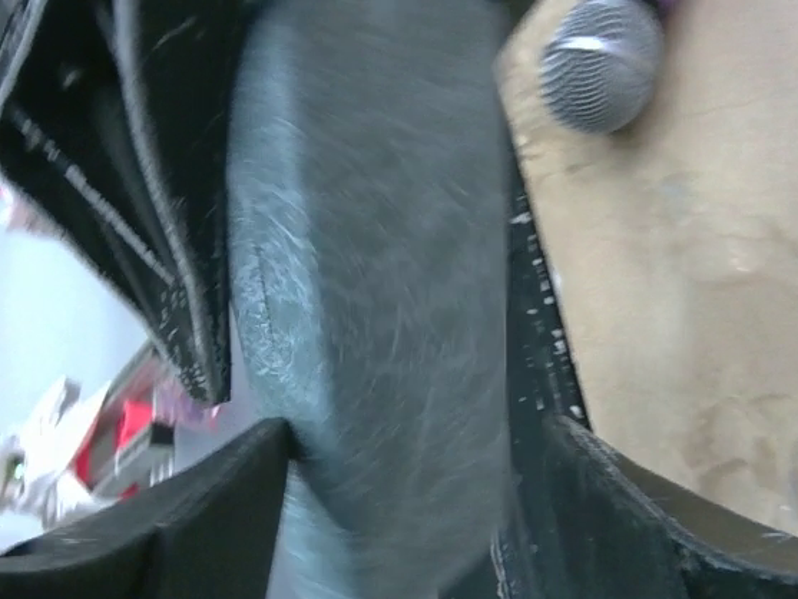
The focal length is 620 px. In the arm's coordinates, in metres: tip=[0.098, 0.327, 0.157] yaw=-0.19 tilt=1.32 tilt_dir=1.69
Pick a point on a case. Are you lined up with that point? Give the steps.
Case: at (376, 287)
Where the gripper would land if lowered vertically: (413, 462)
Gap right in the image ≈ 0.020 m (as if seen from straight overhead; perspective puts the point's pixel left of the landing spot)
Gap up in the image ≈ 0.030 m
Image right, in the arm's axes = (cos(yaw), sin(yaw)) = (cos(-0.19), sin(-0.19)) = (0.982, -0.189)
Image up, in the arm's axes = (-sin(yaw), cos(yaw)) = (0.189, 0.982)
Move = gap right * image right + gap up * image up = 0.020 * (0.982, -0.189) + 0.030 * (0.189, 0.982) = (0.025, 0.026) m
New position = tip + move = (0.098, 0.327) + (0.025, 0.026) = (0.123, 0.353) m
Distance to move = sqrt(0.025^2 + 0.026^2) = 0.036 m
Lined up (within 0.02 m)? 0.036 >= 0.02, so no
